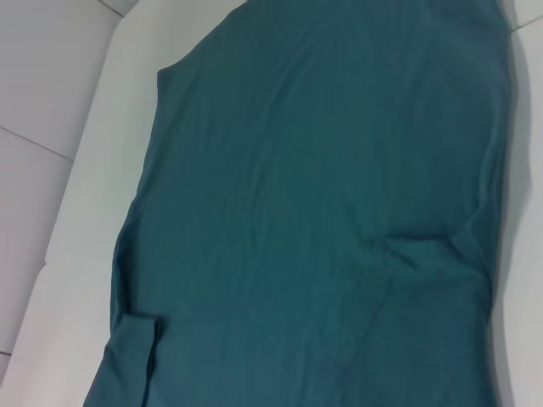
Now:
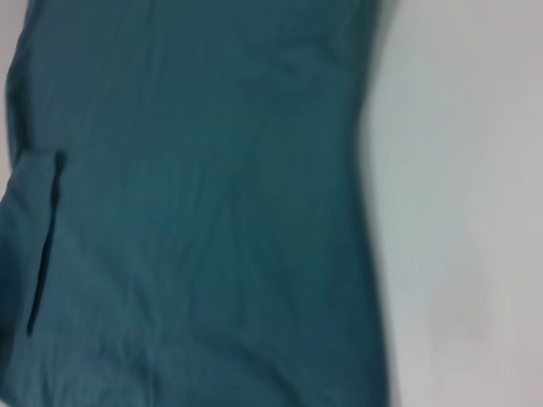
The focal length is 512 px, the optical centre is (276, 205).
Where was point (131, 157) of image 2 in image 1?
[232, 334]
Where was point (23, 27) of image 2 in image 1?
[135, 195]
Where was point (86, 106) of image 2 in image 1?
[190, 275]
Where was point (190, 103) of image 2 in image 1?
[297, 285]
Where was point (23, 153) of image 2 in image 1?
[123, 316]
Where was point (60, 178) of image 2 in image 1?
[158, 347]
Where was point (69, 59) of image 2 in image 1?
[176, 228]
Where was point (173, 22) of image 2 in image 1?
[281, 202]
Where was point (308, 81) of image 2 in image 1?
[429, 277]
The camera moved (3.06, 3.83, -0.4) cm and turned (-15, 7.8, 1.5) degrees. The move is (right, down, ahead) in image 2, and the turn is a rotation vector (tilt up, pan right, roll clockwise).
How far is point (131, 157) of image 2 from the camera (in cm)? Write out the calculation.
In image 1: (232, 334)
Lens distortion: small
With the camera's turn undone = (232, 334) rotated by (15, -7.8, -1.5) degrees = (164, 200)
Disparity in y = 200 - 157 = 43 px
Pixels from centre = 200 - 205 = -5 px
Depth = (focal length * move down - pixels from centre * move ahead) / disparity = (512 * 3.83 - (-5) * (-0.4)) / 43 = (1960.96 - 2) / 43 = 1958.96 / 43 = 45.6 cm
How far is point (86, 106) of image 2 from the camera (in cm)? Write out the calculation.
In image 1: (190, 275)
Lens distortion: small
With the camera's turn undone = (190, 275) rotated by (15, -7.8, -1.5) degrees = (116, 143)
Disparity in y = 143 - 106 = 37 px
Pixels from centre = 143 - 205 = -62 px
Depth = (focal length * move down - pixels from centre * move ahead) / disparity = (512 * 3.83 - (-62) * (-0.4)) / 37 = (1960.96 - 24.8) / 37 = 1936.16 / 37 = 52.3 cm
